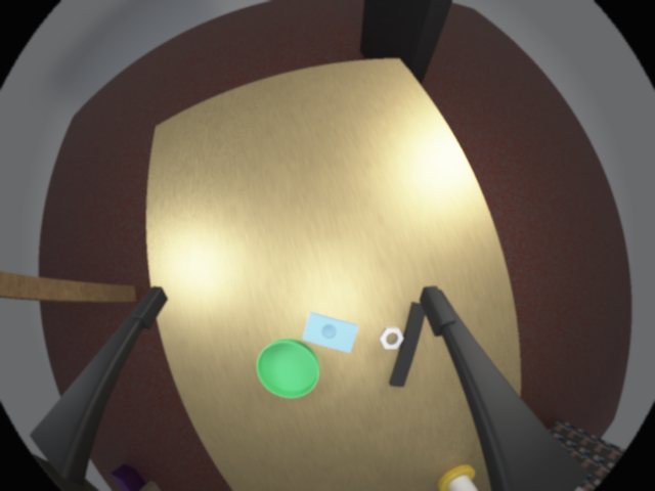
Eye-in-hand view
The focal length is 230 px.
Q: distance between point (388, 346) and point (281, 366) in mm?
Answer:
171 millimetres
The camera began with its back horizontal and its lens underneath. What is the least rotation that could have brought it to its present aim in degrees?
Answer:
10°
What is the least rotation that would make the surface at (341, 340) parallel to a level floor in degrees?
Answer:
1°
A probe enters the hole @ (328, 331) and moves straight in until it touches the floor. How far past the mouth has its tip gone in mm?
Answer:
6 millimetres
